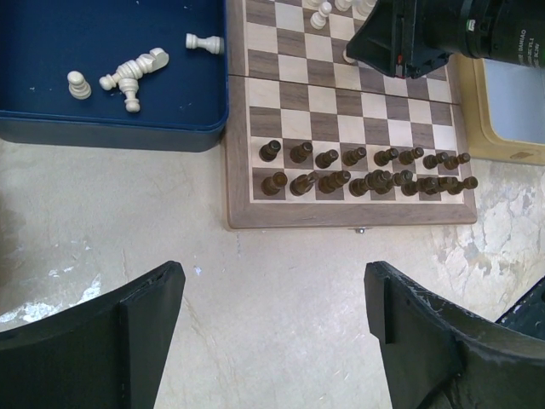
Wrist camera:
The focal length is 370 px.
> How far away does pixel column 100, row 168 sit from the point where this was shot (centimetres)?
Roughly 32.3 cm.
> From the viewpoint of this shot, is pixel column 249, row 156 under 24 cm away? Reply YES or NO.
NO.
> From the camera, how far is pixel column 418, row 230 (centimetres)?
Looks like 40.9 cm.
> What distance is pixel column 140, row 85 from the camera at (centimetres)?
I'd say 34.3 cm.
